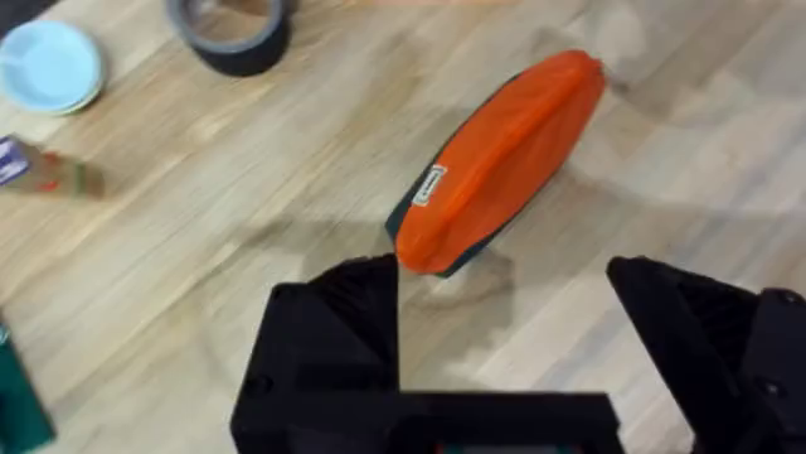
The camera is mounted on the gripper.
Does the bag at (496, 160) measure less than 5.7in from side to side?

yes

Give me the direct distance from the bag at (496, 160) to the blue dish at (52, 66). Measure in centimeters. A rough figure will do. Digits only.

38

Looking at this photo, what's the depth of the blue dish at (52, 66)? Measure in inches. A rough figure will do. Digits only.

15

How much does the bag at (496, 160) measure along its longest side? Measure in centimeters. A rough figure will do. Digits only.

22

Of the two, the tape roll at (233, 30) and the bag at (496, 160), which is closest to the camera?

bag

